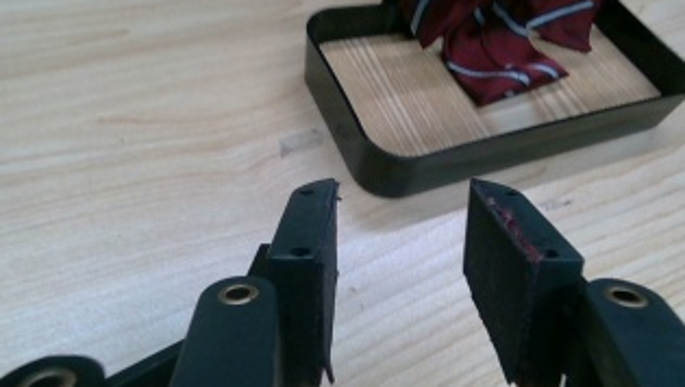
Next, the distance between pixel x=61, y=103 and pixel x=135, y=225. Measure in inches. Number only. 3
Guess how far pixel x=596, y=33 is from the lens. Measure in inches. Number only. 11
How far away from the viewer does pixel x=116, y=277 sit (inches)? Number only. 7
